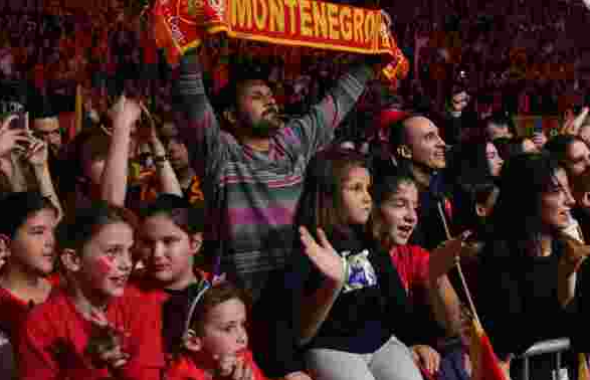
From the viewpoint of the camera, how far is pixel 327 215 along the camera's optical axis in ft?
10.6

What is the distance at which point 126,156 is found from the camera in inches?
152

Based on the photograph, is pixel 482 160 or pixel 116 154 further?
pixel 482 160

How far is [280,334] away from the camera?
10.1 feet

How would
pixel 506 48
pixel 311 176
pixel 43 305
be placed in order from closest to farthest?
pixel 43 305 → pixel 311 176 → pixel 506 48

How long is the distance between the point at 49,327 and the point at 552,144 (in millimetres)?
3199

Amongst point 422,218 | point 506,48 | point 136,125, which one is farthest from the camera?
point 506,48

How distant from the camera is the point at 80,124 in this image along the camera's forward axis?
5607mm

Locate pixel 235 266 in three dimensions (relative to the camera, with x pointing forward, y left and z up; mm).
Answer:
(3555, 209, -270)

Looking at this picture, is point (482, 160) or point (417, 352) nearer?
point (417, 352)

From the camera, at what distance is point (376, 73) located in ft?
14.8

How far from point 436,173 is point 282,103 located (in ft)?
21.3

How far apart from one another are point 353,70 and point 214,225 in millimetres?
1179

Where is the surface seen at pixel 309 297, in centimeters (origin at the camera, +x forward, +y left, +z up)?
(301, -4, -32)

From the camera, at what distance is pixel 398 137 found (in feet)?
14.3

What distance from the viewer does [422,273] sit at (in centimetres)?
348

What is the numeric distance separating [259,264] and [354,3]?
15.4 metres

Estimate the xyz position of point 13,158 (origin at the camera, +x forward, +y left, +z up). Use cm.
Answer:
(438, 122, 14)

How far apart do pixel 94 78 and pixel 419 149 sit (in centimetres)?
802

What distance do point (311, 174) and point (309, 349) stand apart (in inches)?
24.5

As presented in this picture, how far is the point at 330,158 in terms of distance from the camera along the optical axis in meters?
3.31

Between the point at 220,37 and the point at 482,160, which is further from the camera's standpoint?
the point at 482,160

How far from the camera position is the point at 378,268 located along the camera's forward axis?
3235 mm
